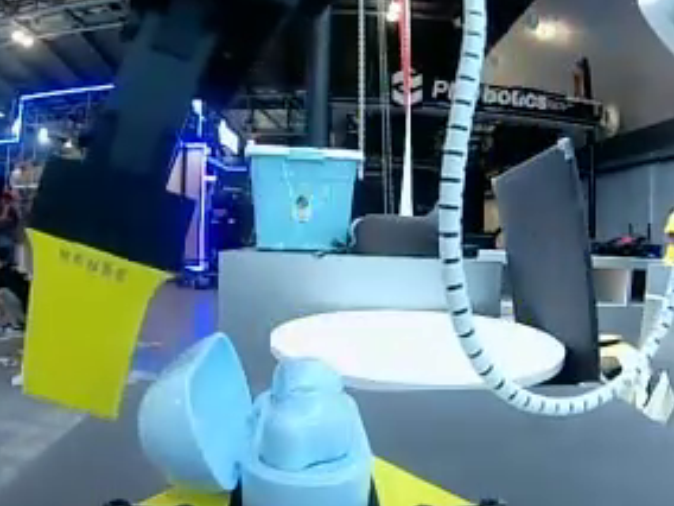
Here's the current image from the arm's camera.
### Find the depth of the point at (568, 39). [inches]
around 181.7 inches

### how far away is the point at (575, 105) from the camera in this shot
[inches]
around 180.2 inches

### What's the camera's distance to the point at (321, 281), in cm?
around 141.0 centimetres

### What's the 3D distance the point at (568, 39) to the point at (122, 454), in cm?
around 558.3 centimetres

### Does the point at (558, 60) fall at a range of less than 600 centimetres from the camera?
yep

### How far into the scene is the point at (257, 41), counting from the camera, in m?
around 0.091 metres

